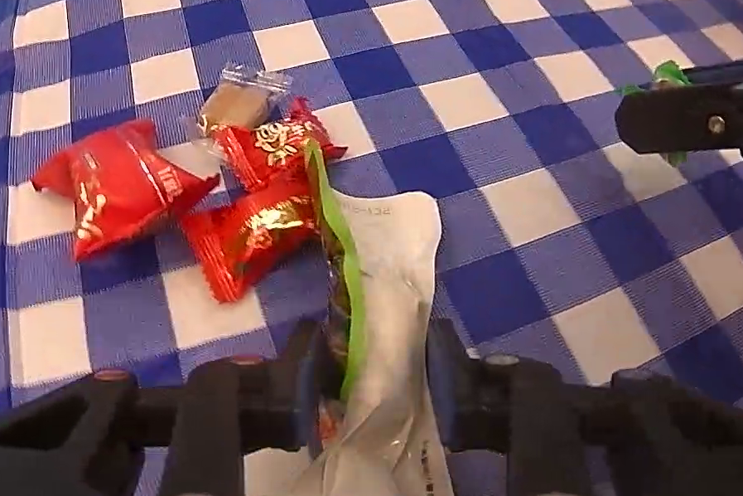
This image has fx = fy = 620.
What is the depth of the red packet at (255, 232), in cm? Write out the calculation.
Real size: about 2.4 cm
Opposite edges: (242, 197), (269, 269)
Size in the image = sqrt((269 - 242)^2 + (269 - 197)^2) = 77 px
Depth = focal length * real size / size in the image = 620 * 2.4 / 77 = 19.3 cm
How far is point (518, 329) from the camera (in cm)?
18.4
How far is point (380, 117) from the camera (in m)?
0.24
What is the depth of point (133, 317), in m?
0.18
